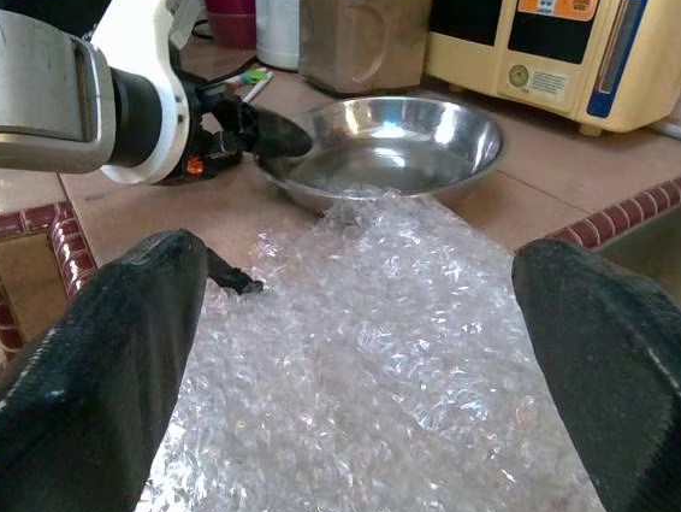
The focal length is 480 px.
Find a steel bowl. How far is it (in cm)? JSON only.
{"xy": [414, 146], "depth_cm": 37.1}
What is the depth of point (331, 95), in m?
0.517
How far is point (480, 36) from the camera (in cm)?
45.2
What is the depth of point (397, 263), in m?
0.196
